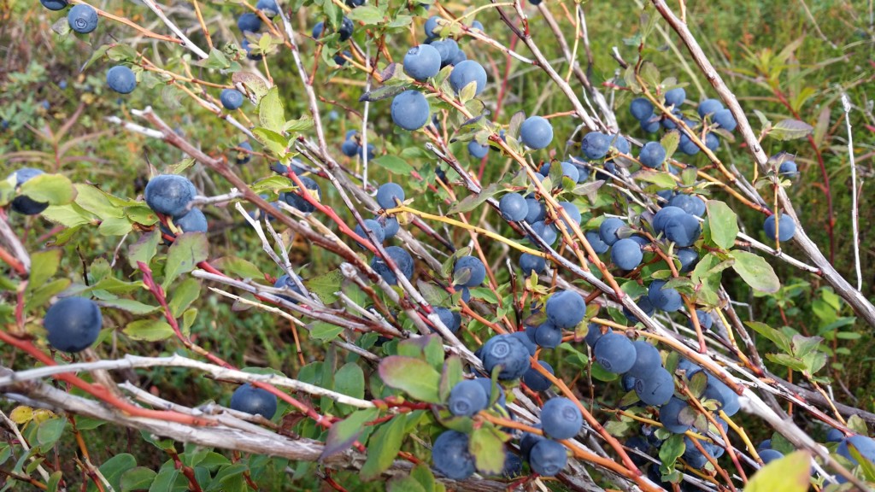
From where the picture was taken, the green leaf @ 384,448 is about 0.128 meters away.
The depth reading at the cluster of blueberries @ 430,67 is 0.168 meters.
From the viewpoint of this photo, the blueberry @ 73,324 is 0.121 meters away.
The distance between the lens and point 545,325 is 0.153 meters.
